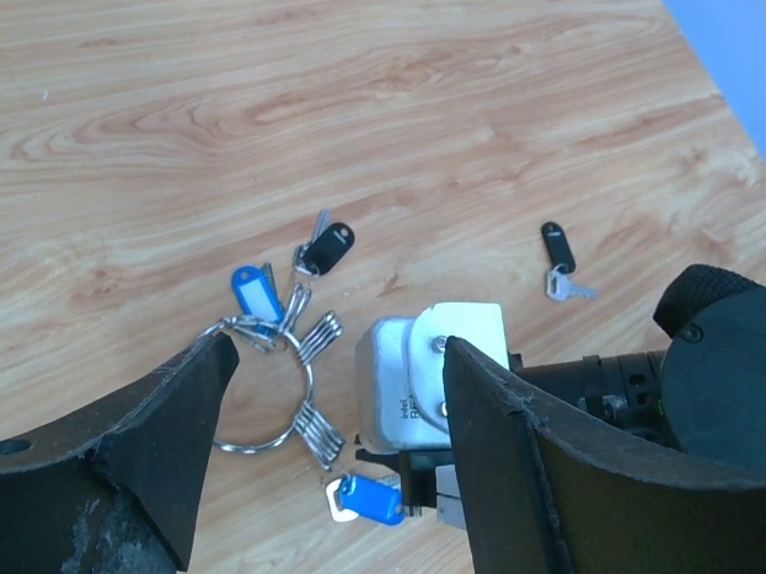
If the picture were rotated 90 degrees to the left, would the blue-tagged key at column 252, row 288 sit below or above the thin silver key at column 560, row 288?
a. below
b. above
a. below
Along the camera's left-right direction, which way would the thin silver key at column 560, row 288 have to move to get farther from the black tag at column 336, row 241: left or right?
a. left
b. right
b. right
